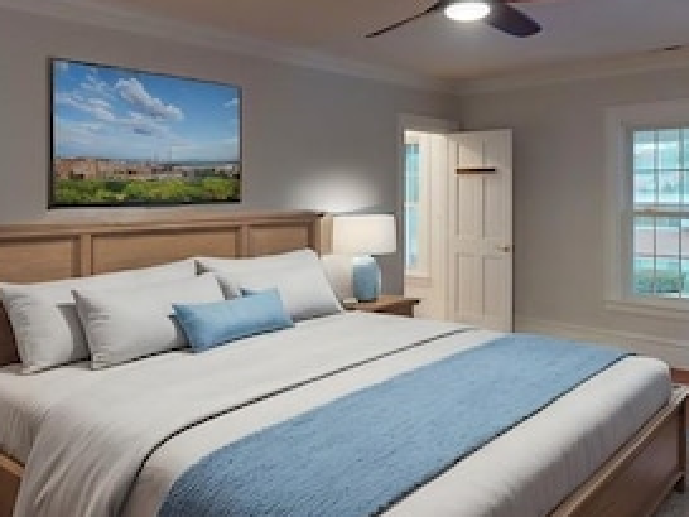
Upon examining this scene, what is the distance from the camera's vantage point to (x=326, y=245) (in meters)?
4.99

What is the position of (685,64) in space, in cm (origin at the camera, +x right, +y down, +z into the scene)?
(247, -141, 484)

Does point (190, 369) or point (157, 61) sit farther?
point (157, 61)

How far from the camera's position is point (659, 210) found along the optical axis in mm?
5158

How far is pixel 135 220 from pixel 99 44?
966mm

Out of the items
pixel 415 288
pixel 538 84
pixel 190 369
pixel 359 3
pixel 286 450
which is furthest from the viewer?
pixel 415 288

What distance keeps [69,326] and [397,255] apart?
3.07m

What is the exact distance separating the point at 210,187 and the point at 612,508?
290 cm

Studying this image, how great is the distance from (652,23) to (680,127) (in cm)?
128

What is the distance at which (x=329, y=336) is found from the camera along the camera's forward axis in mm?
3428

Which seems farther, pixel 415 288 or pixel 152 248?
pixel 415 288

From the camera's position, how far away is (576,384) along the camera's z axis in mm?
2610

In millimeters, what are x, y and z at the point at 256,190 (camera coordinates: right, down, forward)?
(-574, -453, 4569)

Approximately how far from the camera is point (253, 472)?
72.7 inches

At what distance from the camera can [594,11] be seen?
374 centimetres

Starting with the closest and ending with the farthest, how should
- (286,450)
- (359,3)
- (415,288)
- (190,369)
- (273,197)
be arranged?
1. (286,450)
2. (190,369)
3. (359,3)
4. (273,197)
5. (415,288)

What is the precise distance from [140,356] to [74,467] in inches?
34.6

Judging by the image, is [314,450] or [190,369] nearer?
[314,450]

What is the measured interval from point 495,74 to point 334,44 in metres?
1.79

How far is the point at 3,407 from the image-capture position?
275cm

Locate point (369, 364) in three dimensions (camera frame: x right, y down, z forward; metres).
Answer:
(0.11, 0.45, 2.95)

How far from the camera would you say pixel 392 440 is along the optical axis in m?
2.06

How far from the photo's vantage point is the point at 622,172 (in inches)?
209
